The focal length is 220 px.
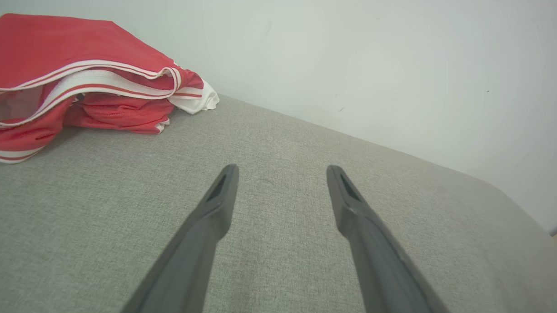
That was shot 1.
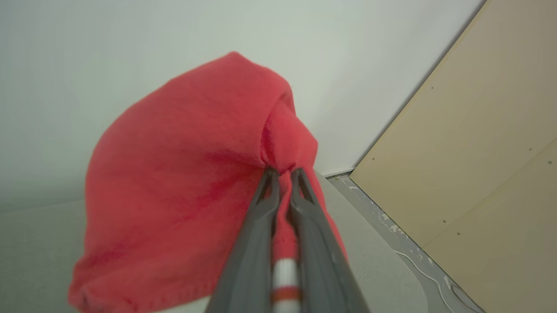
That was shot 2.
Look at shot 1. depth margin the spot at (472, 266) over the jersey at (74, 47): 62 mm
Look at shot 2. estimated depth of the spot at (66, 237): 300 mm
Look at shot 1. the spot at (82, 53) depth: 211 mm
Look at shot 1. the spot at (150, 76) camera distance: 239 mm
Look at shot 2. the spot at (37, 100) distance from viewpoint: 331 mm
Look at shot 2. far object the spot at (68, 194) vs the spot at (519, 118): the spot at (519, 118)
